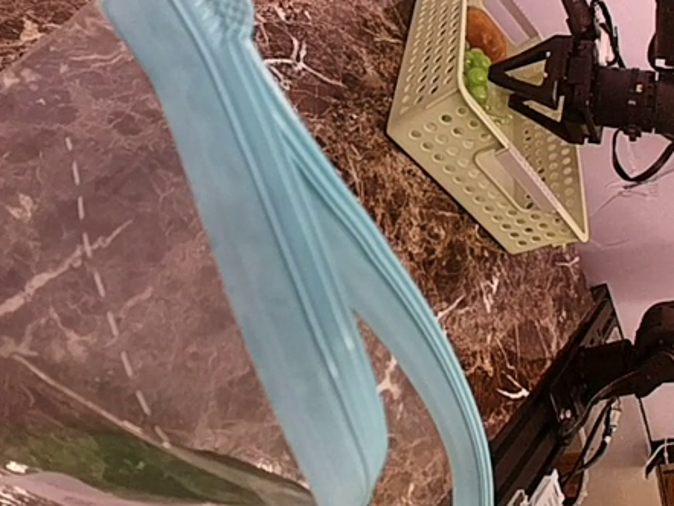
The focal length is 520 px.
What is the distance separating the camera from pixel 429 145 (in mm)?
399

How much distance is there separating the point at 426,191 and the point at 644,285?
47.1cm

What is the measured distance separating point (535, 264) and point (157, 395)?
0.441 metres

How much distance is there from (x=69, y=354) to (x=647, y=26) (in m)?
0.734

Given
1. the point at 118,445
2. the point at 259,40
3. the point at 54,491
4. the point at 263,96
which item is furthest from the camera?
the point at 259,40

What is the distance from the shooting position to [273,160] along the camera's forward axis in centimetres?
7.3

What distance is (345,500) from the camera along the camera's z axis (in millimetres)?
77

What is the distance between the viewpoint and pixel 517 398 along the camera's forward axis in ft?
1.453

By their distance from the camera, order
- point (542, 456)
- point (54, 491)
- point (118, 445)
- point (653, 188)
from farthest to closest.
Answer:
point (653, 188) → point (542, 456) → point (118, 445) → point (54, 491)

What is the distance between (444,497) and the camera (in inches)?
13.40

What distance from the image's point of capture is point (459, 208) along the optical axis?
46.0 centimetres

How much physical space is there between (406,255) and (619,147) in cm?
45.5

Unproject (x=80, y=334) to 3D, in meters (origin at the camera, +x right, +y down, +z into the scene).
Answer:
(-0.109, 0.035, 0.203)

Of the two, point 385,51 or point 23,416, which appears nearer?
point 23,416

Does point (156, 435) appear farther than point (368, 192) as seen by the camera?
No

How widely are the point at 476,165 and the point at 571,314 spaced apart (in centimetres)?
28.5

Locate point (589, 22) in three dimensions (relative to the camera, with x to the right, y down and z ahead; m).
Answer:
(0.237, -0.216, 0.419)

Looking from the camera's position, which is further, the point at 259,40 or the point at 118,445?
the point at 259,40

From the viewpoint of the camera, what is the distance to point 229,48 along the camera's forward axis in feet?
0.233

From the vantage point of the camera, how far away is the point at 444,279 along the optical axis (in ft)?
1.353

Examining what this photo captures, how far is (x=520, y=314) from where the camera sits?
48.6 cm

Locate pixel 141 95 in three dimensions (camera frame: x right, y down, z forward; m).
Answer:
(-0.103, -0.083, 0.255)
